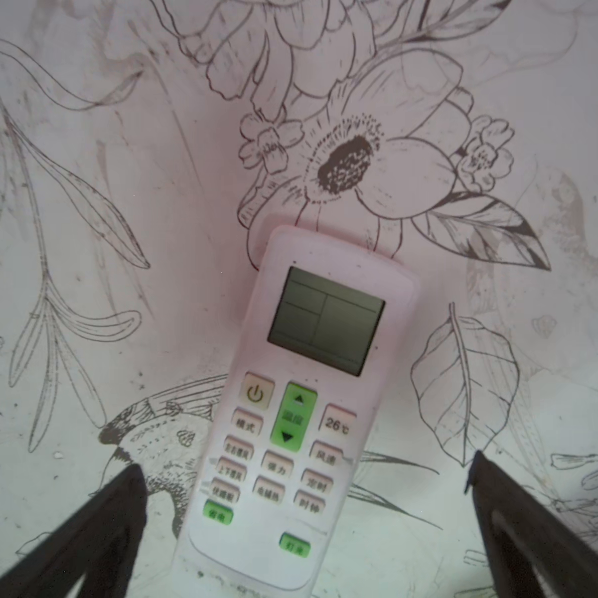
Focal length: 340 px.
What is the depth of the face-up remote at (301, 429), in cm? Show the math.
Physical span ≈ 5.4 cm
Opposite edges: (219, 404), (363, 449)
Span in pixels = √((363 − 219)² + (449 − 404)²) = 151 px
Depth = focal length × physical span / span in pixels = 340 × 5.4 / 151 = 12.2 cm
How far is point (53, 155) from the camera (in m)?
0.14
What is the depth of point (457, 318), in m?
0.13
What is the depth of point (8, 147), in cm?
14.1
